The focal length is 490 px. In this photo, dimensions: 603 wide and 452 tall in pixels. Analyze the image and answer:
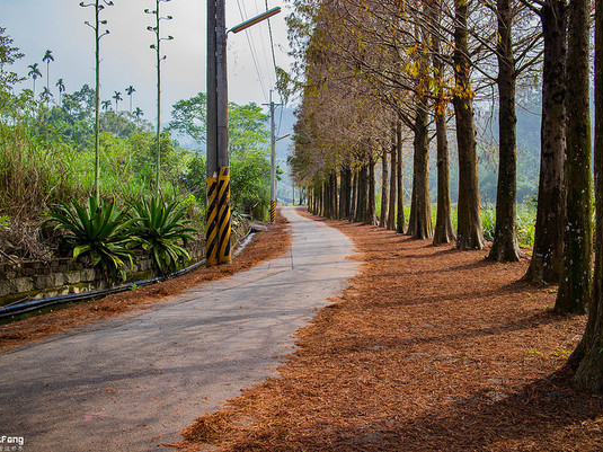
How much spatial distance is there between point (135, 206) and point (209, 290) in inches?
127

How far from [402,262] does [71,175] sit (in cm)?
787

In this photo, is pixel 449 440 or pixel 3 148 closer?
pixel 449 440

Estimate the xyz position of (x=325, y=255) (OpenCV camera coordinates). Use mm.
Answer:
(699, 864, 14372)

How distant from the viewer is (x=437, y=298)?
7485 millimetres

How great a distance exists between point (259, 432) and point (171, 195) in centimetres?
1367

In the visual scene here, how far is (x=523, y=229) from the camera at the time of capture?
19.5 meters

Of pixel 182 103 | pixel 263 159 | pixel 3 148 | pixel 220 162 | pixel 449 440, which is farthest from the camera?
pixel 182 103

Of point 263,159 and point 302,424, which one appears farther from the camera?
point 263,159

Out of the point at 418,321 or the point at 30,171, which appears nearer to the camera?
the point at 418,321

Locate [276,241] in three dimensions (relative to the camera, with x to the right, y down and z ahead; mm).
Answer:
(-1026, 652, 20135)

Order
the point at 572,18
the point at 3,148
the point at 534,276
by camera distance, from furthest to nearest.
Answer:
the point at 3,148
the point at 534,276
the point at 572,18

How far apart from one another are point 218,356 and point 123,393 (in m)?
1.19

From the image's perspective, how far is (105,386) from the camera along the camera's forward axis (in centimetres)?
401

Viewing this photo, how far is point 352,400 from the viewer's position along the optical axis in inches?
146

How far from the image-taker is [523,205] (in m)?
24.6

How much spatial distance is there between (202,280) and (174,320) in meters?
3.70

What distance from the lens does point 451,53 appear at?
14.1 m

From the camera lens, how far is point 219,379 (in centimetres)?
424

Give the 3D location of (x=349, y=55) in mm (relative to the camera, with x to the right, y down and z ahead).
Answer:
(1261, -4429, 12671)

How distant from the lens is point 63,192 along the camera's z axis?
10.2 metres

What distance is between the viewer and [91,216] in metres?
9.09

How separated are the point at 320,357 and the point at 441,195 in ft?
37.0
